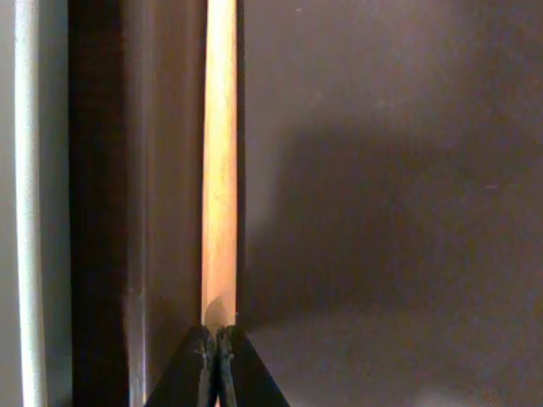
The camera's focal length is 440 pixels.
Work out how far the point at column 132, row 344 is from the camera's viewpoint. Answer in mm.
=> 102mm.
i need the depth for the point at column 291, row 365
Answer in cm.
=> 9.9cm.
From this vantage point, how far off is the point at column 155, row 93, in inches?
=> 3.7in.
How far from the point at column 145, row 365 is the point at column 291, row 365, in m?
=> 0.034m.
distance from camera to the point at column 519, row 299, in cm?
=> 8.9cm.
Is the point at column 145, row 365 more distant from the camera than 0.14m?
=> No.
